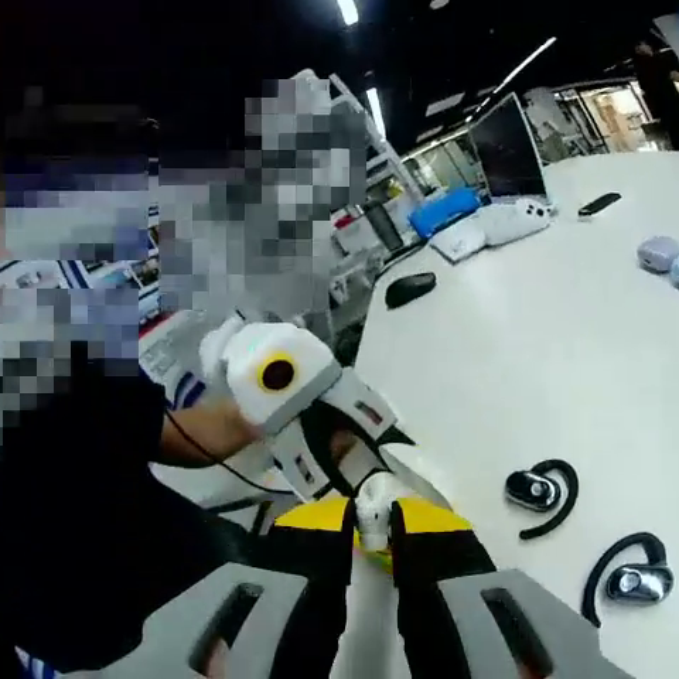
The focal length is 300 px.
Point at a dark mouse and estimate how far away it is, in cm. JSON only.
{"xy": [408, 289], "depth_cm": 48.4}
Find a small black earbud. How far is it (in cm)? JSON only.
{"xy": [531, 488], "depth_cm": 12.8}
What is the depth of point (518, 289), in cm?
32.5
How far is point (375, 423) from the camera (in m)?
0.192
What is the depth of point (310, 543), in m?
0.070
